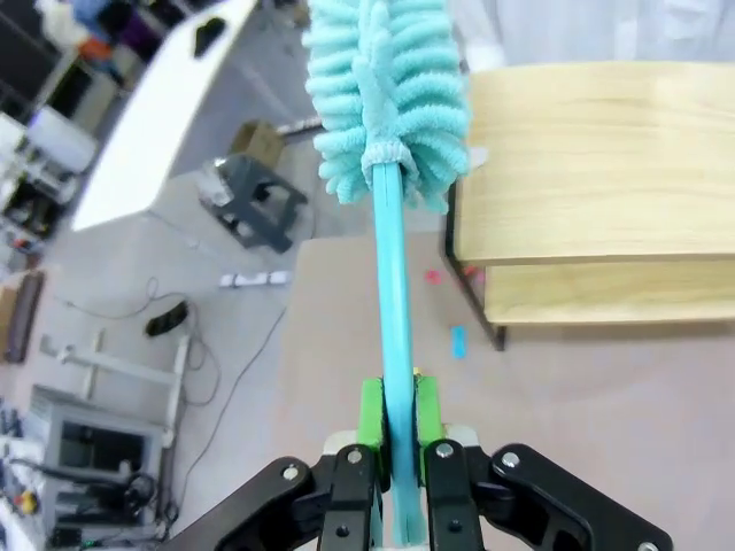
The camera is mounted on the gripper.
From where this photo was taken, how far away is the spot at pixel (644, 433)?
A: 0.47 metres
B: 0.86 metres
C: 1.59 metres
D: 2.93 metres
A
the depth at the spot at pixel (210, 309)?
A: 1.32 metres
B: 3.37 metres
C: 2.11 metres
C
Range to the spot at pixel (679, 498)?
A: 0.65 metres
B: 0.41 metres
B
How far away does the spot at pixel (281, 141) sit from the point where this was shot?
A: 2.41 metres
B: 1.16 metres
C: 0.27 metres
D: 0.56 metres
A
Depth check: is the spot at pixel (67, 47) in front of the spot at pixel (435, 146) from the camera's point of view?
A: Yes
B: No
B
